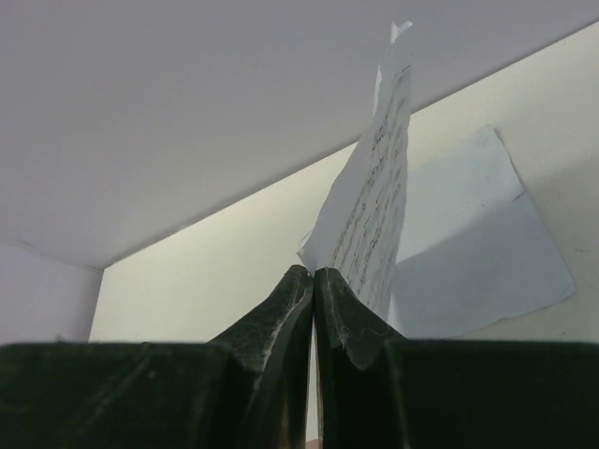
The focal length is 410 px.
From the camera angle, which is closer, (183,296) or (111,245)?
(183,296)

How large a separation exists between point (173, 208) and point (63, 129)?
0.234m

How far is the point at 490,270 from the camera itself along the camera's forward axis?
393 millimetres

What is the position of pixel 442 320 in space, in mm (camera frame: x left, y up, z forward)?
(-146, -98, 407)

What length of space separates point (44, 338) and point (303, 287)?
3.117 feet

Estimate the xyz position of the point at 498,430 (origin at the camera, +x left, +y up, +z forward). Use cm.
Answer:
(-1.4, -1.5, 2.8)

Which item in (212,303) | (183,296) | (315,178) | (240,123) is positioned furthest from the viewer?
(183,296)

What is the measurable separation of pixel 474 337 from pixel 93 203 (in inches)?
25.95

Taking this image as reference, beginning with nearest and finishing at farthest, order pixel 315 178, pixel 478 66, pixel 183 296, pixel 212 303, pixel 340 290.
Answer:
1. pixel 340 290
2. pixel 478 66
3. pixel 315 178
4. pixel 212 303
5. pixel 183 296

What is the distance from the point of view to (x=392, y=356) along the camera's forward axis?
0.109 feet

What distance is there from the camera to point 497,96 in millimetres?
459

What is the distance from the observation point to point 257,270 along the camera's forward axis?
0.623m

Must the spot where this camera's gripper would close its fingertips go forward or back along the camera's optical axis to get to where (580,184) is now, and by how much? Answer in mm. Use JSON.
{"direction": "forward", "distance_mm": 217}

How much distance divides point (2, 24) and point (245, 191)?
1.258 ft

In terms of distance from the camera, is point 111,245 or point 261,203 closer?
point 261,203

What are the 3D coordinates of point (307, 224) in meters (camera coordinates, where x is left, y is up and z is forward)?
(-0.012, -0.001, 0.588)

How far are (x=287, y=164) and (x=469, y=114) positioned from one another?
0.921 feet

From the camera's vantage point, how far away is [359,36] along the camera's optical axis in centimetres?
43.7

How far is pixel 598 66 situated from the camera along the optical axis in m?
0.395

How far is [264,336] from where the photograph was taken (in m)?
0.082

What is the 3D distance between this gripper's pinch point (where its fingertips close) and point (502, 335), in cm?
29.6

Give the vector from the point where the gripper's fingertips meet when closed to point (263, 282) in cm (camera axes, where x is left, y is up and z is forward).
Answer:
(5.7, -6.7, 45.6)

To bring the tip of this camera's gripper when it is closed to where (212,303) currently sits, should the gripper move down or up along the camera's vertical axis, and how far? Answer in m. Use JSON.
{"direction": "down", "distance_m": 0.110}

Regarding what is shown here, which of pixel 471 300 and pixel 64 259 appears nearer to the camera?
pixel 471 300

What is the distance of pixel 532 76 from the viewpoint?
1.440 ft

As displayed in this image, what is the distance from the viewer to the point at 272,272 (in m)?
0.601

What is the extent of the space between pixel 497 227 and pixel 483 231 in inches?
0.56
